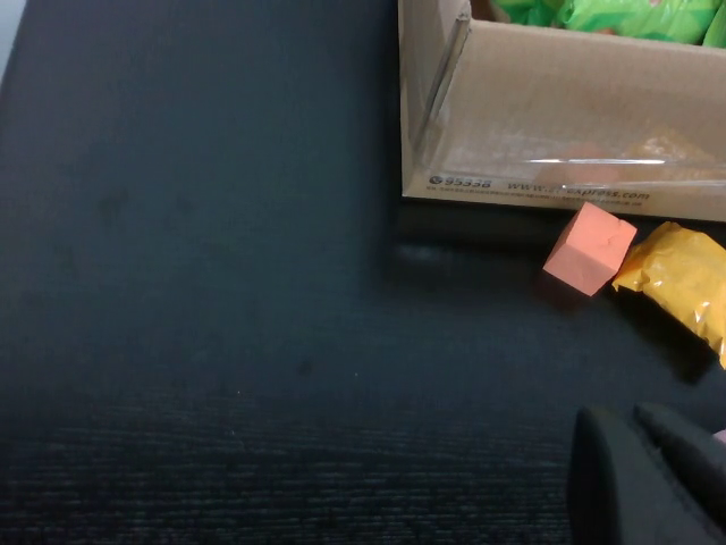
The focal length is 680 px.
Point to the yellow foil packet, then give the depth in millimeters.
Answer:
(681,278), 435 millimeters

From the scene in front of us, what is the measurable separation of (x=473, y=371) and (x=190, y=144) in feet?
0.790

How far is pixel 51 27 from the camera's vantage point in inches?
19.67

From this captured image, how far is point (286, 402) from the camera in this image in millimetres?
388

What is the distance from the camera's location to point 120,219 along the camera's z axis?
430 mm

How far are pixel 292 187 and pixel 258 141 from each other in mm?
45

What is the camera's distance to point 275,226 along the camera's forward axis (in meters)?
0.443

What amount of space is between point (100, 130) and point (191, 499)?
25.3 cm

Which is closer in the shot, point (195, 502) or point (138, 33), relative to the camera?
point (195, 502)

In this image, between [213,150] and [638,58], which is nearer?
[638,58]

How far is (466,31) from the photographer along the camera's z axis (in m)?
0.329

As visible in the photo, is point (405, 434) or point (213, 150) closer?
point (405, 434)

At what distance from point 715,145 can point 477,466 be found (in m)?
0.230

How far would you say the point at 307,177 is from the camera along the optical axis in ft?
1.526

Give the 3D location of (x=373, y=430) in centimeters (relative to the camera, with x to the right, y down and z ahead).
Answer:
(0.8, 8.4, 38.7)

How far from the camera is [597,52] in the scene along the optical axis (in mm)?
338

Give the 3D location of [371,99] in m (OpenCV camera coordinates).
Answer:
(0.009, -0.135, 0.507)

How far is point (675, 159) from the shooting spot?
412 millimetres
